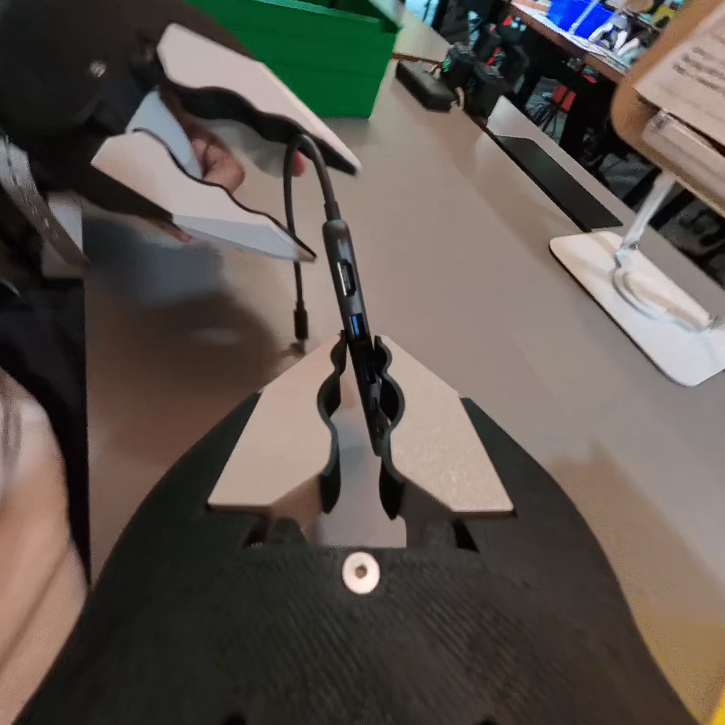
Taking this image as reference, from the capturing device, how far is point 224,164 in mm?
191

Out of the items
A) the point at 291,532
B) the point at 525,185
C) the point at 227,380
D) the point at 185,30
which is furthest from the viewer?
the point at 525,185

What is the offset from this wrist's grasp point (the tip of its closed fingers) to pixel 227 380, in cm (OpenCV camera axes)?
(-9.1, 2.6, 5.2)

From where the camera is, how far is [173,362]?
7.95 inches

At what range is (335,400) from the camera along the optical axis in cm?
10.8

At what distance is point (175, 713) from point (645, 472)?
1.083 feet

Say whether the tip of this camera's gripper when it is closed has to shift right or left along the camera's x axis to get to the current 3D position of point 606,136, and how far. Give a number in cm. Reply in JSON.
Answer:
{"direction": "right", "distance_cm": 127.0}

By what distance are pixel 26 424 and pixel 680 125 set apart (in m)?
0.552

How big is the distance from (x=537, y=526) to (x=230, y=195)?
0.541ft

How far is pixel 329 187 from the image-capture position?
0.427ft

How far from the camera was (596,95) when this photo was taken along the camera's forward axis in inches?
57.63

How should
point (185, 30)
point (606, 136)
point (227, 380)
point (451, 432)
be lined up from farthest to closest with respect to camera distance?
point (606, 136) → point (227, 380) → point (185, 30) → point (451, 432)

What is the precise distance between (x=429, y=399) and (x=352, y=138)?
0.456 metres

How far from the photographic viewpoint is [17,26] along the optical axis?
128mm

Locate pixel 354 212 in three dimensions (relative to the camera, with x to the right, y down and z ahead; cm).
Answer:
(-0.9, -16.4, 33.3)

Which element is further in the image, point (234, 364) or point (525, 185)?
point (525, 185)

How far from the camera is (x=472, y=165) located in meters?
0.464

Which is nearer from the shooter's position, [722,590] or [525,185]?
[722,590]

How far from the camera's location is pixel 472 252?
1.143 feet

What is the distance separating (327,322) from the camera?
249mm

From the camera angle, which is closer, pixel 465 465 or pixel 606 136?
pixel 465 465

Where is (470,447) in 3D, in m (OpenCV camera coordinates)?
(0.027, 0.021, 0.077)

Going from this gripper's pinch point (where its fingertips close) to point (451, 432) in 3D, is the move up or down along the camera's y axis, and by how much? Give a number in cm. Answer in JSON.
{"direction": "down", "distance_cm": 3.3}

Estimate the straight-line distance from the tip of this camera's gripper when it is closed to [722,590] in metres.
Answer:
0.307

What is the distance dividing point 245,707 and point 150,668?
0.55 inches

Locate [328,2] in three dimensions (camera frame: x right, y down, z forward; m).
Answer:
(-0.052, -0.556, 0.470)

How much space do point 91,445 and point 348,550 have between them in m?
0.187
